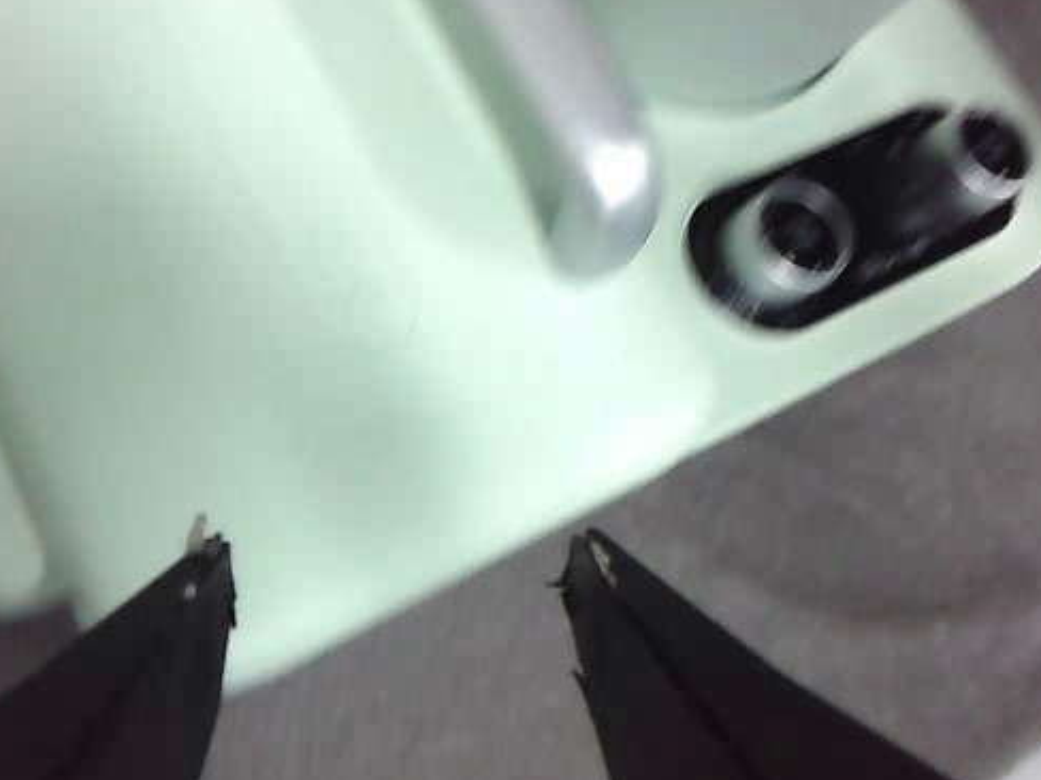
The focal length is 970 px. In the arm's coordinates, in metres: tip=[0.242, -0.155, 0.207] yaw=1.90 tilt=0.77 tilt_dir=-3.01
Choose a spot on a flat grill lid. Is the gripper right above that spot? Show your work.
Flat grill lid: at (237, 250)
Spot straight below the gripper: (329, 638)
Error right in the picture ≈ -0.025 m
Error up in the picture ≈ 0.088 m
Picture right, in the arm's axes = (cos(yaw), sin(yaw)) = (cos(1.90), sin(1.90)) = (-0.323, 0.946)
Picture up, in the arm's axes = (-sin(yaw), cos(yaw)) = (-0.946, -0.323)
Move = error right * picture right + error up * picture up = -0.025 * (-0.323, 0.946) + 0.088 * (-0.946, -0.323) = (-0.075, -0.052) m
New position = tip + move = (0.242, -0.155) + (-0.075, -0.052) = (0.167, -0.207) m
Length of the move = sqrt((-0.075)^2 + (-0.052)^2) = 0.091 m
Lined up (within 0.02 m)? 0.091 >= 0.02, so no
